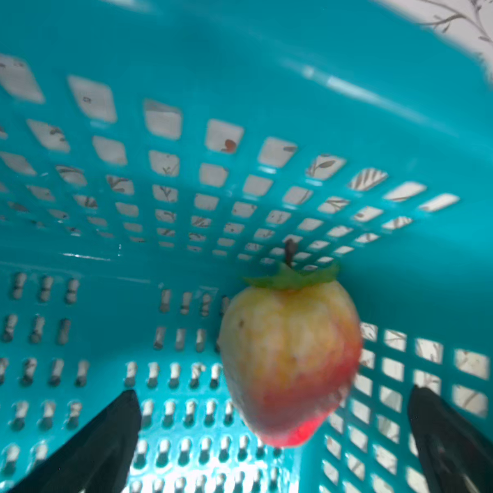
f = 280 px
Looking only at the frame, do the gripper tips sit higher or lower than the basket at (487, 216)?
In the frame, the gripper tips appear lower than the basket at (487, 216).
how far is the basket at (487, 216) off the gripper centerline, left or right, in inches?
It's 2.1 inches right.
